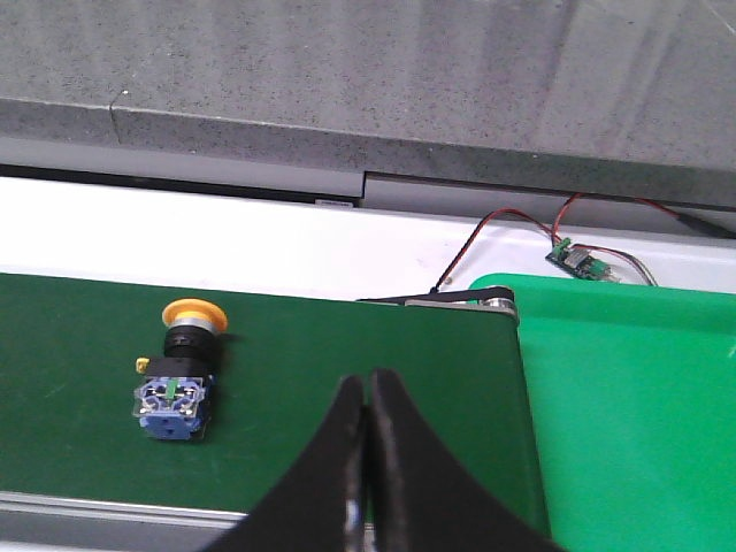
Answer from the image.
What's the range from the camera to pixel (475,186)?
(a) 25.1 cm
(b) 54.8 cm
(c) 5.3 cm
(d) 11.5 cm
(b)

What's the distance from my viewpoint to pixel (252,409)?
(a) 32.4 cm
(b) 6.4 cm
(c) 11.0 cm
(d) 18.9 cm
(a)

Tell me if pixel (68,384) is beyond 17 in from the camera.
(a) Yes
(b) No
(b)

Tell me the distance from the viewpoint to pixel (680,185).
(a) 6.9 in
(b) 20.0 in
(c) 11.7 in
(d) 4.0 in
(b)

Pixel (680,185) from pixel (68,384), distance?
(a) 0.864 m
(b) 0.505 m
(b)

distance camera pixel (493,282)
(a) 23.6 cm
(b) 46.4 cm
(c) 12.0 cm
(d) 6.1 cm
(b)

